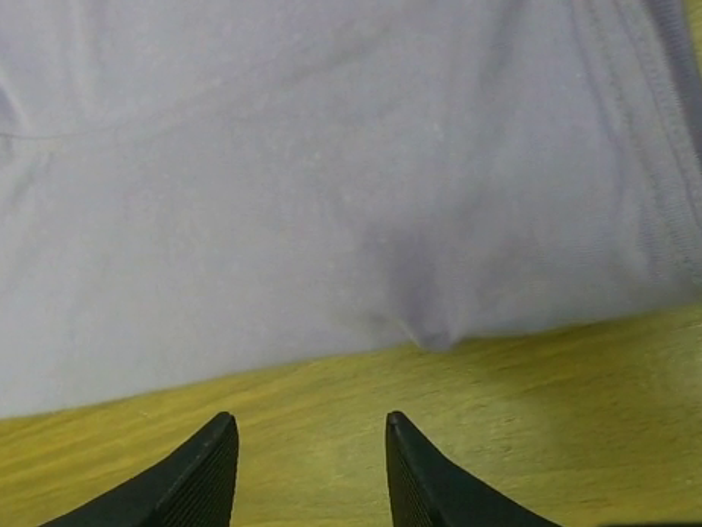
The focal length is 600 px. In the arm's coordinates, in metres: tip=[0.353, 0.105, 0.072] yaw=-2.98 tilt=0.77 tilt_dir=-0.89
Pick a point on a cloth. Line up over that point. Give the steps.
Cloth: at (120, 189)
Going straight down, the gripper lands at: (389, 371)
Gap right in the picture ~ -0.107 m
Gap up in the picture ~ 0.062 m
Picture right, in the arm's axes = (cos(yaw), sin(yaw)) = (cos(-2.98), sin(-2.98)) = (-0.987, -0.161)
Picture up, in the arm's axes = (-sin(yaw), cos(yaw)) = (0.161, -0.987)
Move = gap right * picture right + gap up * picture up = -0.107 * (-0.987, -0.161) + 0.062 * (0.161, -0.987) = (0.116, -0.044) m
New position = tip + move = (0.353, 0.105) + (0.116, -0.044) = (0.469, 0.061) m
Length of the move = sqrt(0.116**2 + (-0.044)**2) = 0.124 m
Lined up already (within 0.02 m)? 0.124 >= 0.02, so no
